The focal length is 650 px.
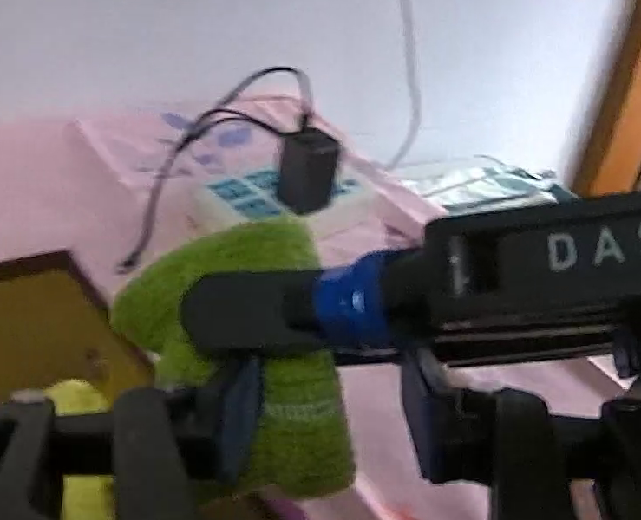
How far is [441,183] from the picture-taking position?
1.026 metres

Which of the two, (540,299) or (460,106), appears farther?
(460,106)

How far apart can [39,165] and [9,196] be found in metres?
0.065

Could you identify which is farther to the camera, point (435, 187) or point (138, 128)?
point (435, 187)

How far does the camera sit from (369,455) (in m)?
0.391

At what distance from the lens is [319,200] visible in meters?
0.562

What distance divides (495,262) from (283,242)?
0.064 m

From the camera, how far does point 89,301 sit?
1.050ft

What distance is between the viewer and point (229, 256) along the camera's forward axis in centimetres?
16.5

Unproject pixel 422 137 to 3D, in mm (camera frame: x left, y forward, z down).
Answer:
(-180, 1115, -215)

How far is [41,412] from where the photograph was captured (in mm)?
93

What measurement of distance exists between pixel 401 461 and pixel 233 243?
0.270 metres

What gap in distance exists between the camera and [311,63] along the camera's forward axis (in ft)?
2.871

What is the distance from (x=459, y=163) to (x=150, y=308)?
3.338 ft

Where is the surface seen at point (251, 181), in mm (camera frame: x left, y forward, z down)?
(63, 591, -72)

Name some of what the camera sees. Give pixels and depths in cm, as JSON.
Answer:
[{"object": "white power strip", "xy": [265, 198], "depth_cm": 57.0}]

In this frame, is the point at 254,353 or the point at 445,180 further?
the point at 445,180

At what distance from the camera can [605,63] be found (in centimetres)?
137.1
